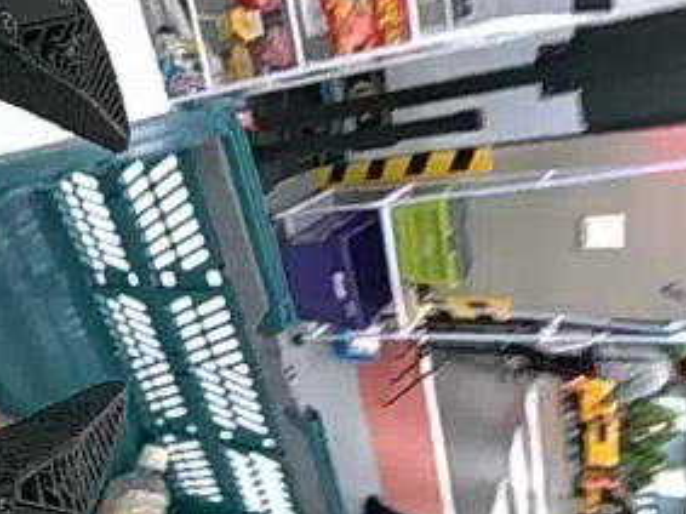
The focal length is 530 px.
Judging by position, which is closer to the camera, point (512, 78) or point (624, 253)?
point (512, 78)

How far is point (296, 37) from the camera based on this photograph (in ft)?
3.856

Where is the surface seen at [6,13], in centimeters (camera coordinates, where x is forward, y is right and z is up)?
(12.1, -7.9, 5.7)

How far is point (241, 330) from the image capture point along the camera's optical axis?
0.433 metres

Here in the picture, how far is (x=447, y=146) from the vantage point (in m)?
2.160

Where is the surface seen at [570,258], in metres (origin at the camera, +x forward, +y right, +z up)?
(2.040, 0.877, -0.005)

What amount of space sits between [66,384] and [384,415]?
2.836 metres

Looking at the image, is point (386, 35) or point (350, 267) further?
point (350, 267)

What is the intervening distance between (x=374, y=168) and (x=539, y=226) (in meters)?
0.725

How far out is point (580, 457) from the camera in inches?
156.05

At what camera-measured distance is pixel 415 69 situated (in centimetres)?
208.8

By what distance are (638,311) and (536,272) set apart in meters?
0.388

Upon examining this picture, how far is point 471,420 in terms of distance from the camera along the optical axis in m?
3.421

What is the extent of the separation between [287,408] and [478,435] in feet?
10.689

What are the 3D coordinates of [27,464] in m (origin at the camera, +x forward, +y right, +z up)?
(0.125, -0.077, -0.051)

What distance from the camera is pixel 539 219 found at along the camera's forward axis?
2047 millimetres

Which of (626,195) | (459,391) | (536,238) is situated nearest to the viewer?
(626,195)

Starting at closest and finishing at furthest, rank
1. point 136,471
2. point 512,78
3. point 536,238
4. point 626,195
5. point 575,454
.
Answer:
point 136,471, point 512,78, point 626,195, point 536,238, point 575,454

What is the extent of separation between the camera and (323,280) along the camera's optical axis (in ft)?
6.285

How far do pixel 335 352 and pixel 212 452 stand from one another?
210.1 centimetres

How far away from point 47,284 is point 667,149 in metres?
1.907

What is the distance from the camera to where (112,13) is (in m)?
0.570

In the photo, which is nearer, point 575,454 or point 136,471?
point 136,471
